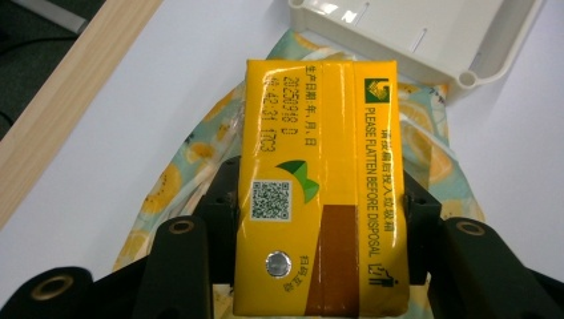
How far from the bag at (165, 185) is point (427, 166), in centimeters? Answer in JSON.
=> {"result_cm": 20.4}
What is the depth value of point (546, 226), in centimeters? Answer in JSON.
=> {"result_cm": 23.7}
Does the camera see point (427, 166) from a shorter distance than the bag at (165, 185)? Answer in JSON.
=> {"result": true}
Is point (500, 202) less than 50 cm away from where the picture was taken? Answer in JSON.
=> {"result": true}
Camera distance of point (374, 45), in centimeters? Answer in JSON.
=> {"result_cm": 25.5}
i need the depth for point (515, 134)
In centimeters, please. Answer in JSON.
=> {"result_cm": 25.5}
